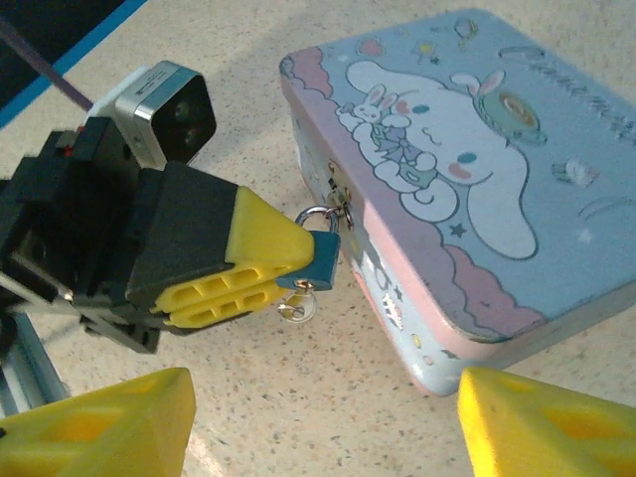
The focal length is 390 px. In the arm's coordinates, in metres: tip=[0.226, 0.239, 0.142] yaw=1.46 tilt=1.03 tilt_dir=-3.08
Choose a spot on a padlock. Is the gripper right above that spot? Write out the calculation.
Padlock: pixel (322, 260)
Going straight down, the gripper lands at: (394, 434)
Offset right in the image: about -0.014 m
Offset up in the image: about 0.060 m
Image right, in the arm's axes = (cos(yaw), sin(yaw)) = (cos(1.46), sin(1.46)) = (0.111, 0.994)
Image up, in the arm's axes = (-sin(yaw), cos(yaw)) = (-0.994, 0.111)
Move = offset right * image right + offset up * image up = -0.014 * (0.111, 0.994) + 0.060 * (-0.994, 0.111) = (-0.061, -0.007) m
Goal = tip + move = (0.226, 0.239) + (-0.061, -0.007) = (0.165, 0.232) m
Distance to move = sqrt((-0.061)^2 + (-0.007)^2) = 0.061 m
Lined up (within 0.02 m)? 0.061 >= 0.02, so no
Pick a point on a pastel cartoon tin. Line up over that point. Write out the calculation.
Pastel cartoon tin: pixel (467, 179)
Going straight down, the gripper lands at: (394, 434)
Offset right in the image: about 0.048 m
Offset up in the image: about 0.081 m
Image right, in the arm's axes = (cos(yaw), sin(yaw)) = (cos(1.46), sin(1.46)) = (0.111, 0.994)
Image up, in the arm's axes = (-sin(yaw), cos(yaw)) = (-0.994, 0.111)
Move = offset right * image right + offset up * image up = 0.048 * (0.111, 0.994) + 0.081 * (-0.994, 0.111) = (-0.075, 0.057) m
Goal = tip + move = (0.226, 0.239) + (-0.075, 0.057) = (0.151, 0.296) m
Distance to move = sqrt((-0.075)^2 + 0.057^2) = 0.094 m
Lined up already (within 0.02 m)? 0.094 >= 0.02, so no
